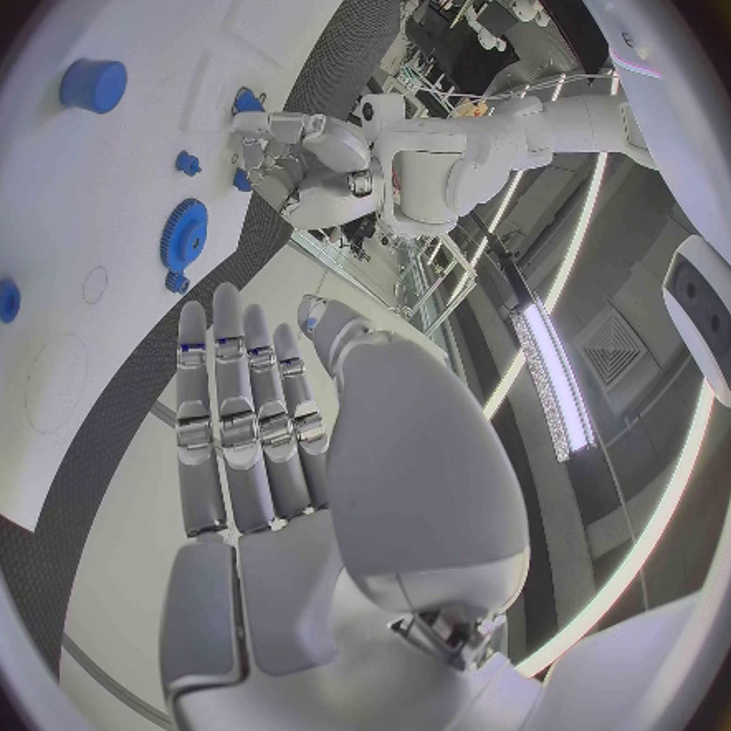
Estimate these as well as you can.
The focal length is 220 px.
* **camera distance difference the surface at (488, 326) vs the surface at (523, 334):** 2.3 m.
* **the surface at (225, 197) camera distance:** 0.2 m.
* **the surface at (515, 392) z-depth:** 2.4 m.
